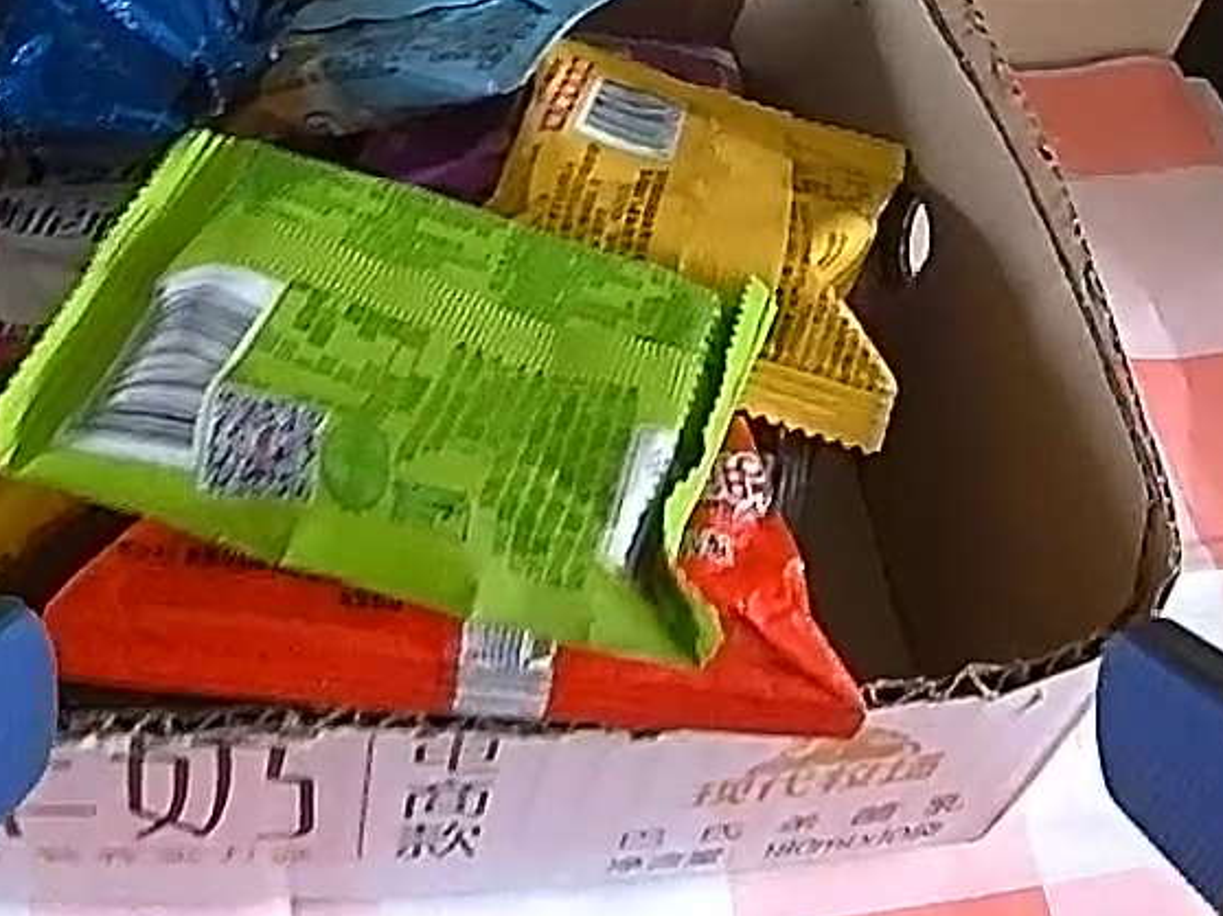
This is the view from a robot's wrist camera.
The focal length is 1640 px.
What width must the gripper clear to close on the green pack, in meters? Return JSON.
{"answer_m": 0.076}
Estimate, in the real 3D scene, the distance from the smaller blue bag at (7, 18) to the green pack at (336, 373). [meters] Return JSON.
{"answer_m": 0.116}
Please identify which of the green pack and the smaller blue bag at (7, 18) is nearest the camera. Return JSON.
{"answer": "green pack"}
